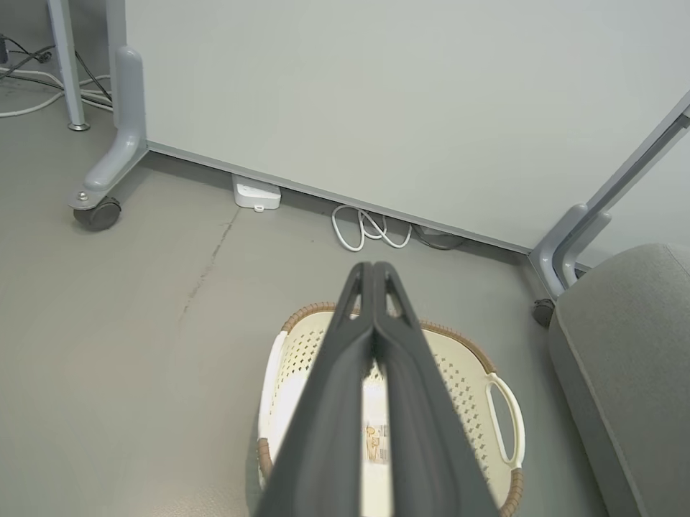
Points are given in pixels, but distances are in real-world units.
| range pixel <213, 399> to pixel <215, 457> | 2.8 inches |
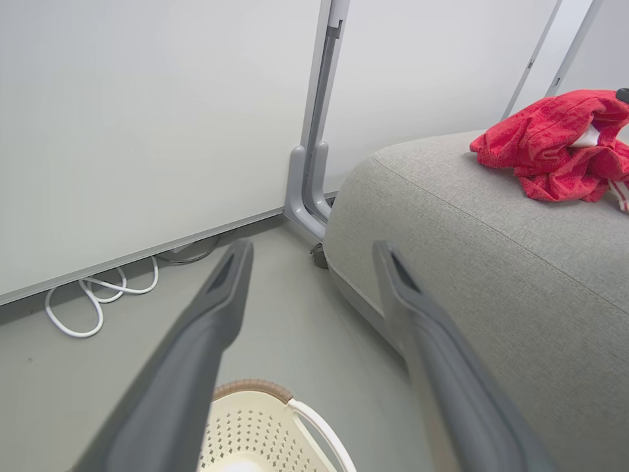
| range pixel <468, 172> to pixel <483, 117> | 37.6 inches |
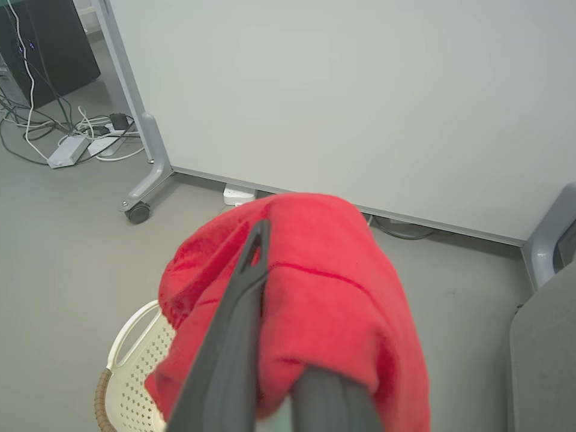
| range pixel <141, 168> to pixel <203, 87> | 19.3 inches |
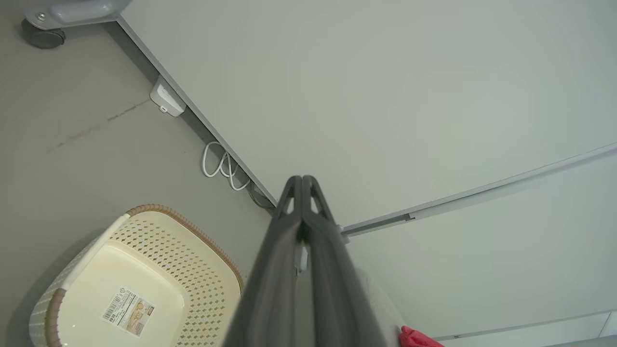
| range pixel <510, 181> to pixel <170, 40> | 42.1 inches |
